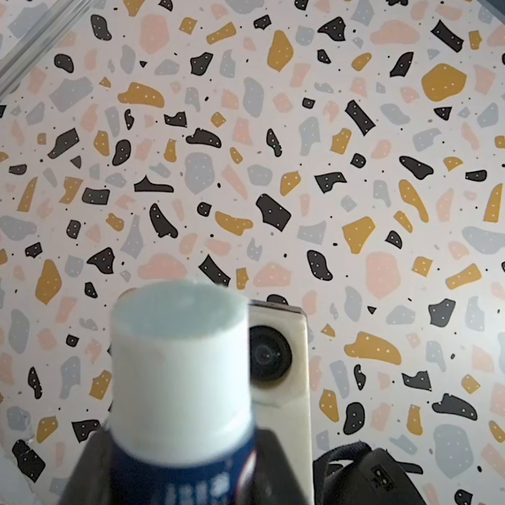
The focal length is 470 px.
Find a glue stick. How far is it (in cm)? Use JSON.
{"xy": [182, 430], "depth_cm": 6.9}
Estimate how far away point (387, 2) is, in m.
0.751
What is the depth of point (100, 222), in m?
0.747
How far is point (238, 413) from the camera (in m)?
0.073
